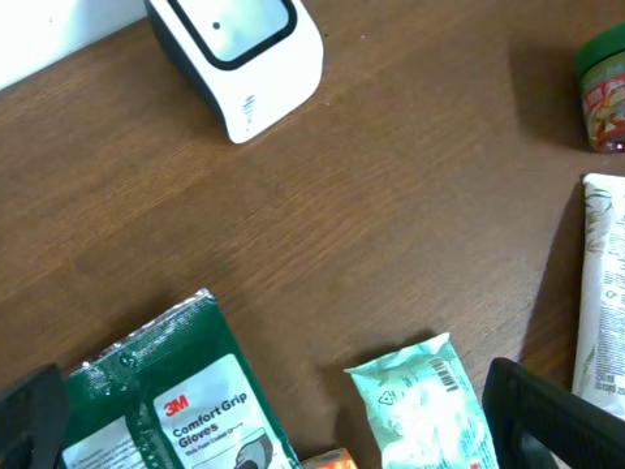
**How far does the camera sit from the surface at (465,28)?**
Around 39.2 cm.

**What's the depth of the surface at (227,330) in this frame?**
About 26.8 cm.

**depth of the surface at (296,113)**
Roughly 34.7 cm from the viewpoint.

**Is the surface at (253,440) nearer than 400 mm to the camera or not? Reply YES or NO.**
YES

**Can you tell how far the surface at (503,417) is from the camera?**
Roughly 9.0 cm from the viewpoint.

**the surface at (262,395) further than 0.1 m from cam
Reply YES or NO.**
YES

